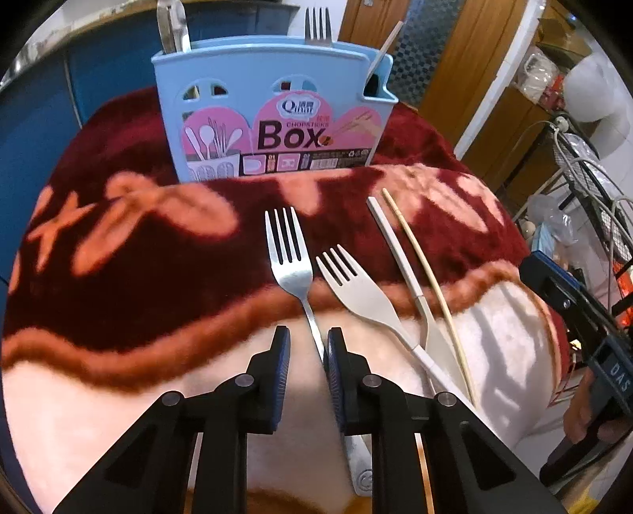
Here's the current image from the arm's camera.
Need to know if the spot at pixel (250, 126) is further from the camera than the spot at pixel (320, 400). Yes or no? Yes.
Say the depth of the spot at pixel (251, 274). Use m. Approx. 0.141 meters.
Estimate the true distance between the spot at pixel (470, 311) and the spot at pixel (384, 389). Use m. Approx. 0.126 meters.
